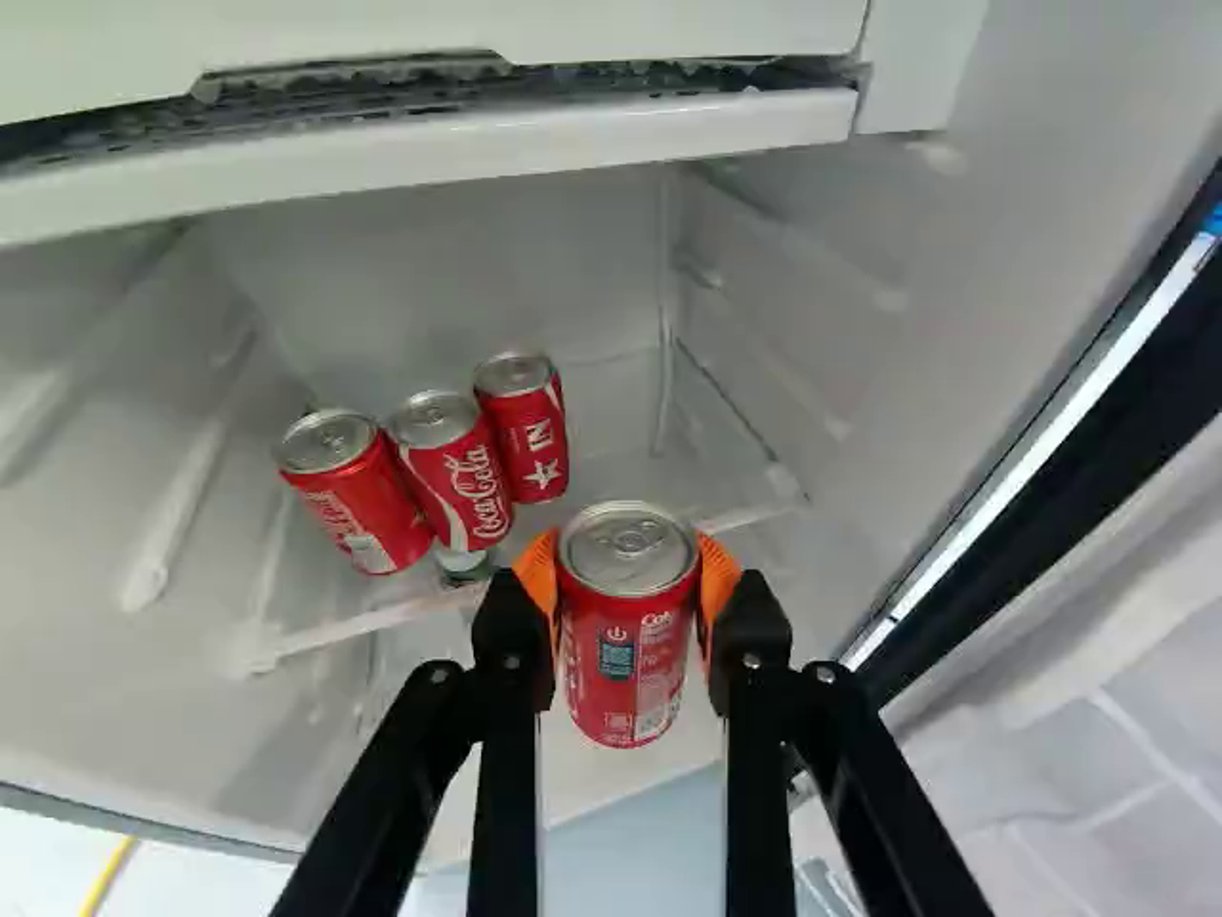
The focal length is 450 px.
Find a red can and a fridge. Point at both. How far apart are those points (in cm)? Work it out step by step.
Red can: at (333, 453), depth ≈ 24.6 cm
Fridge: at (860, 268), depth ≈ 24.6 cm
Gap in the image plane ≈ 30.5 cm
Depth gap = 24.6 - 24.6 = 0.0 cm
Distance = sqrt(gap in the image plane^2 + depth gap^2) = sqrt(30.5^2 + 0.0^2) = 30.5 cm
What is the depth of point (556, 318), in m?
0.470
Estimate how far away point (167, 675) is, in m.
0.219
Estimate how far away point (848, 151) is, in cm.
23.2
